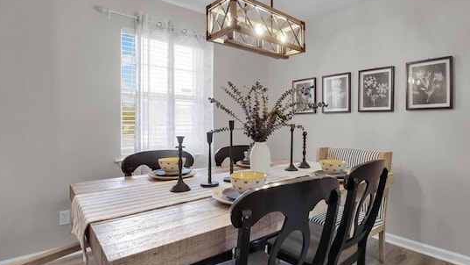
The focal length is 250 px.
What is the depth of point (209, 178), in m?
1.547
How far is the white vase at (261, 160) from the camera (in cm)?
168.0
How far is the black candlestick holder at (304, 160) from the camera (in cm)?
215.2
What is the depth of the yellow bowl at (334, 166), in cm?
182.2
